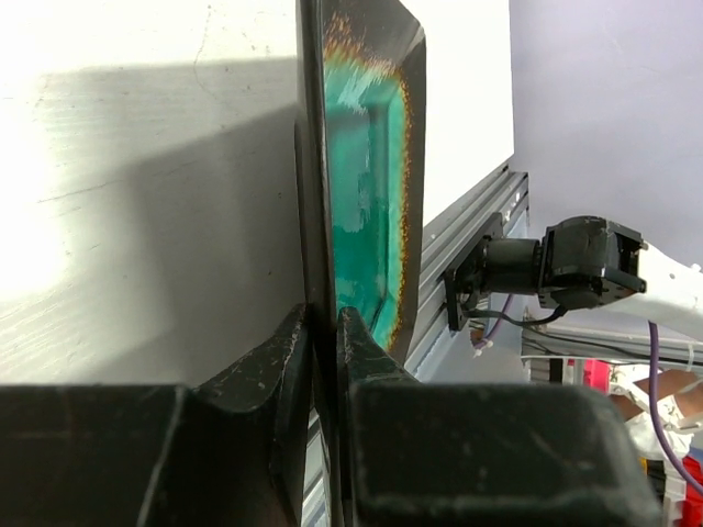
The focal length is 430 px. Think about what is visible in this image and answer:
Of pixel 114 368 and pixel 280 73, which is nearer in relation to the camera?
pixel 114 368

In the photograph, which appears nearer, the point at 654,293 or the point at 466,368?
the point at 654,293

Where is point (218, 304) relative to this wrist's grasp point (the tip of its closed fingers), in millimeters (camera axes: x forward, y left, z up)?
(30, 47, 1)

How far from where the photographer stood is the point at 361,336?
11.1 cm

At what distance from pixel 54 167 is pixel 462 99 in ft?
1.289

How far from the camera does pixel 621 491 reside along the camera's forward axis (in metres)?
0.030

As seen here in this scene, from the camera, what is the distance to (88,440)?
1.25 inches

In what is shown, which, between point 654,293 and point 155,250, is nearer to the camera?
point 155,250

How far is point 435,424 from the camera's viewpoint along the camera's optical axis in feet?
0.106

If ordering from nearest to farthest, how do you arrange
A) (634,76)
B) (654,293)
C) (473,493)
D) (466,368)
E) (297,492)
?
(473,493)
(297,492)
(654,293)
(466,368)
(634,76)

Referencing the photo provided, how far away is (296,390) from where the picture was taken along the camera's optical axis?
0.081m

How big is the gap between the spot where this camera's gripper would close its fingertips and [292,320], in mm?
26

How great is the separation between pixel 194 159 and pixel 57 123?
4.9 centimetres

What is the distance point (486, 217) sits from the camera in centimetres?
53.3

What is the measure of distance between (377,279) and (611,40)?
56.7 cm

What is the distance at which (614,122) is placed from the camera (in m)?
0.613

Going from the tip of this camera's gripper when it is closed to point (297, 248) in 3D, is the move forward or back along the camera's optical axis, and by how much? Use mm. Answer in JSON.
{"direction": "forward", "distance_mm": 72}

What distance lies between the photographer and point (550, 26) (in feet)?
1.968

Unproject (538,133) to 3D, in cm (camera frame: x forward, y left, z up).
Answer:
(66.6, -30.4, 20.9)

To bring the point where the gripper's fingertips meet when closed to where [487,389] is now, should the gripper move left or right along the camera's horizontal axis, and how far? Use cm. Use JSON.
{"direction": "right", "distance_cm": 1.7}

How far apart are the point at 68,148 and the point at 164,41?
0.177 ft

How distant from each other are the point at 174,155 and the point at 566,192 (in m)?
0.681

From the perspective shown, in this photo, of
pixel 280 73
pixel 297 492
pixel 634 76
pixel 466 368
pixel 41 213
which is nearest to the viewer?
pixel 297 492

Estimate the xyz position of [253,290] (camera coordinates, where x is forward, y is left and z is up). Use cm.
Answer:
(19.6, 4.1, -1.0)

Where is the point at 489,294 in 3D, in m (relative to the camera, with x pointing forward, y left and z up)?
(0.496, -0.168, -0.031)

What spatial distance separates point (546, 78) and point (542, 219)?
222mm

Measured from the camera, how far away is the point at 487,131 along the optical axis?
1.680 ft
